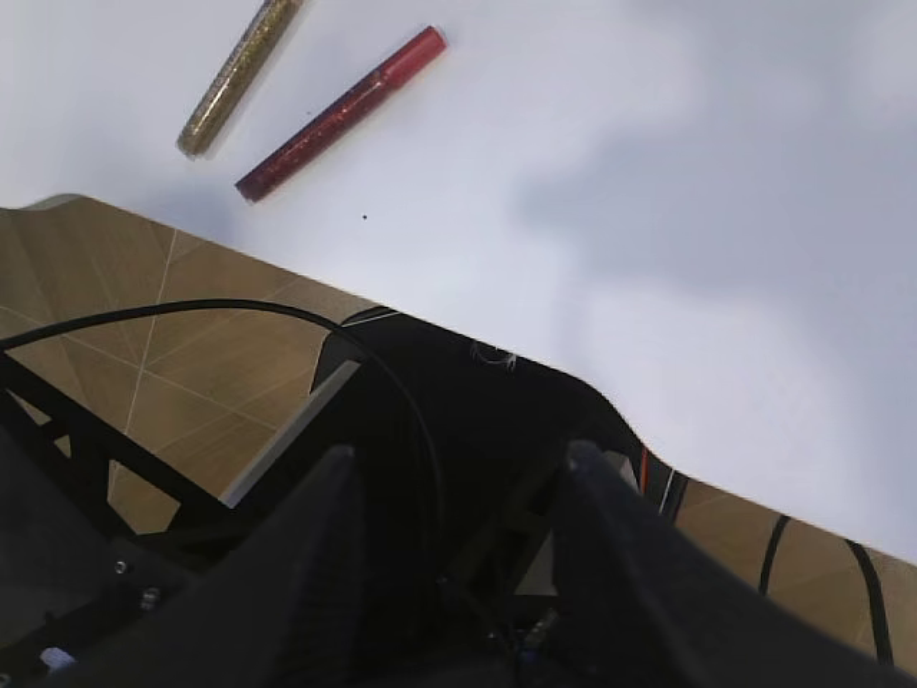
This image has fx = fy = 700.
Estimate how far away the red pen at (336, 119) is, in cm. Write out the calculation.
Actual span ~ 13.0 cm
Endpoints: (244, 195), (440, 34)
Span in pixels = sqrt((440 - 244)**2 + (195 - 34)**2) = 254 px
Distance = focal length * actual span / span in pixels = 700 * 13.0 / 254 = 35.8 cm
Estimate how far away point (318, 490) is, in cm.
10.0
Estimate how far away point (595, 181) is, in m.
0.319
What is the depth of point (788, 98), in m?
0.293
